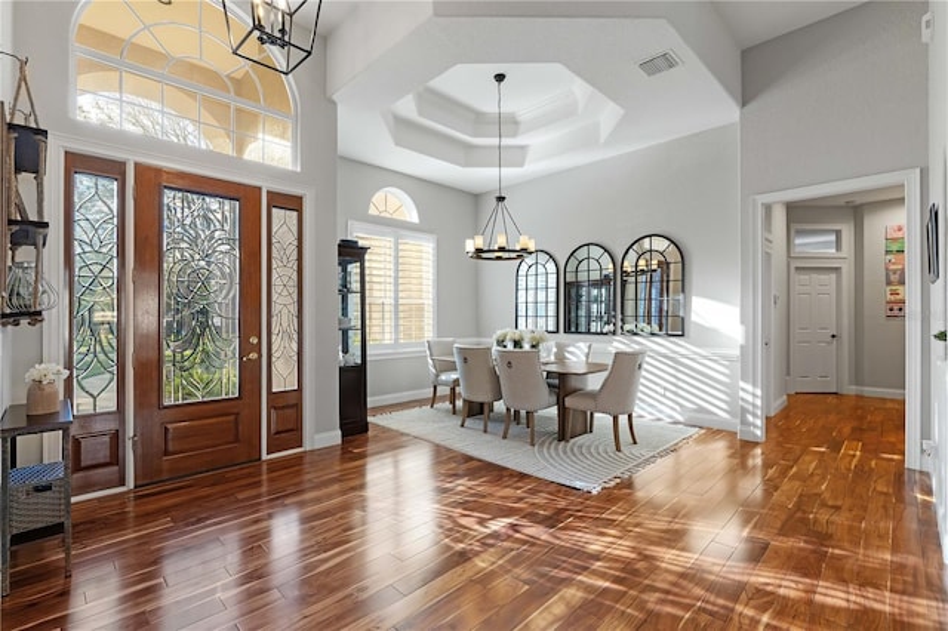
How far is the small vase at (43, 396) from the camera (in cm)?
256.2
